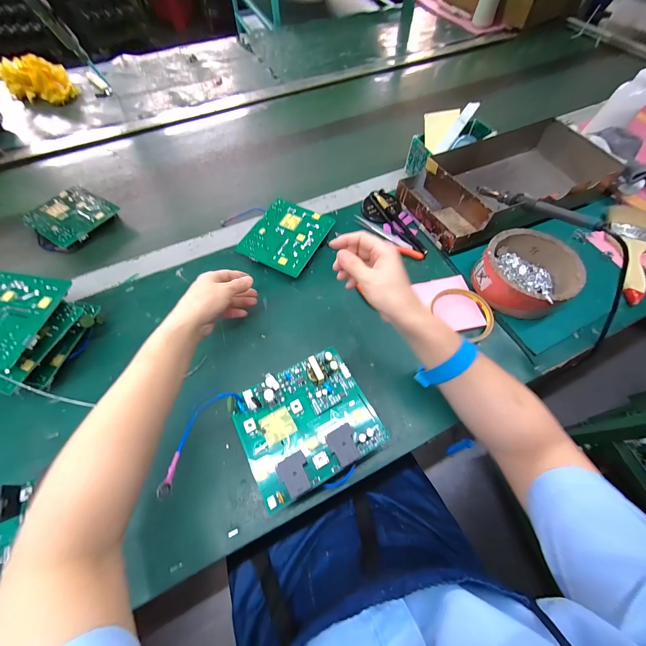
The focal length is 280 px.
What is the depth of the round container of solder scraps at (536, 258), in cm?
39.5
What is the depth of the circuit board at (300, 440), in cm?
27.5
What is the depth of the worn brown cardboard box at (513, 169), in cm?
47.7
